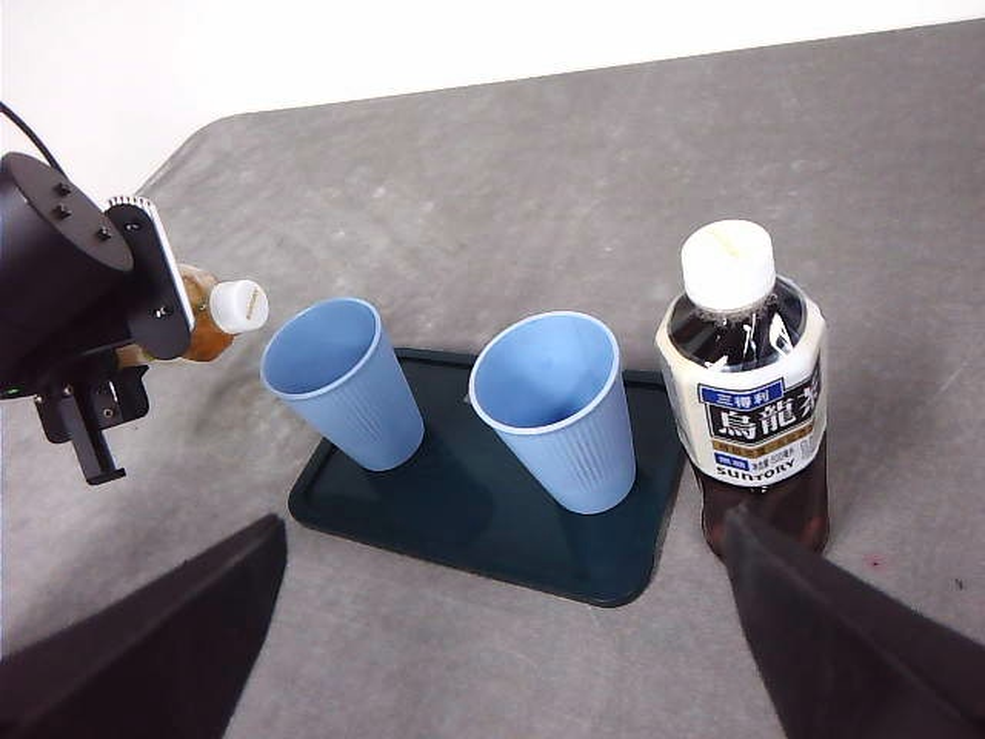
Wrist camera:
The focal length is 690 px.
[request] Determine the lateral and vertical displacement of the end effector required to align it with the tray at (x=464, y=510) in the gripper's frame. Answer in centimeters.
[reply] left: 2.7 and down: 17.7
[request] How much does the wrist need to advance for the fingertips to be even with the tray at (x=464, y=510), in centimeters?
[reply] 28.1
